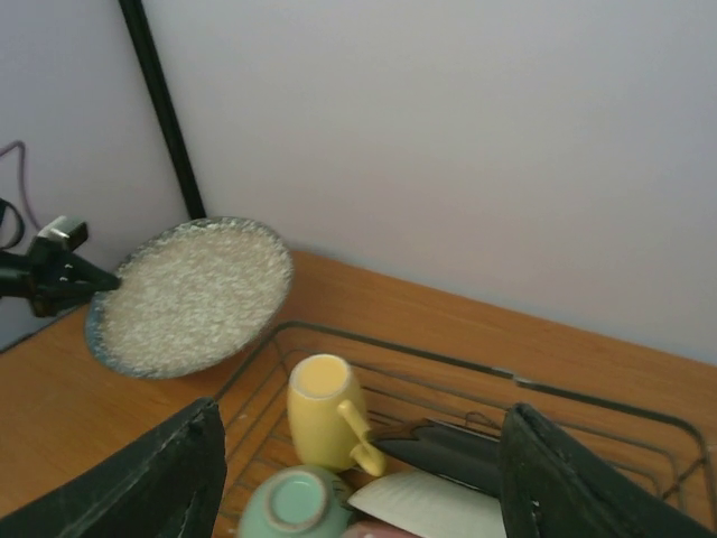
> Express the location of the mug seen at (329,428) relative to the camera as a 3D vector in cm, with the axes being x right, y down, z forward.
(-2.6, 14.8, 40.1)
